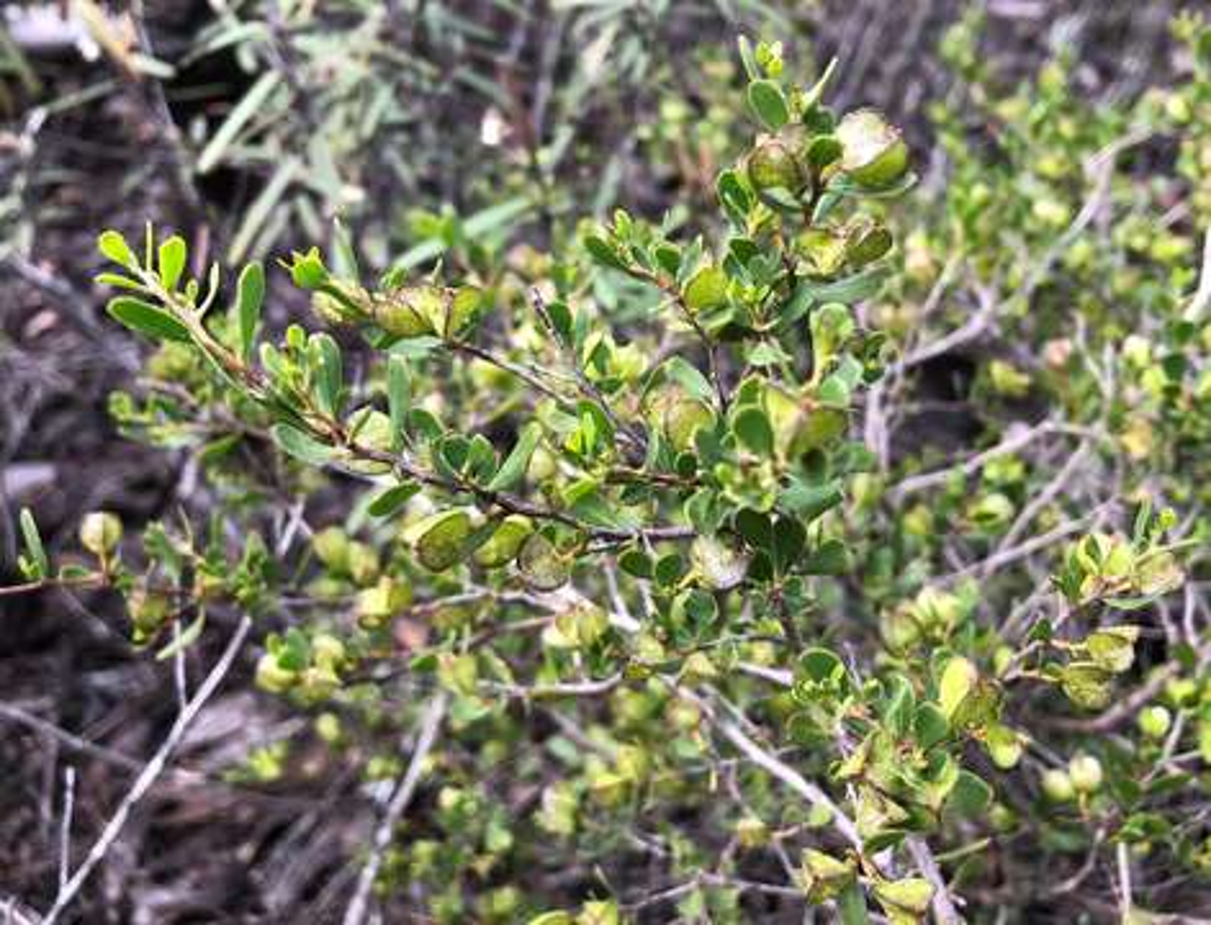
Relative to the camera, the yellow-green fruit capsule seen at (870, 150) sits at a depth of 9.3 inches.
Relative to the camera, the green leaf seen at (250, 307) sits at a depth of 10.0 inches.
The maximum extent of the green leaf seen at (250, 307) is roughly 0.5 inches.
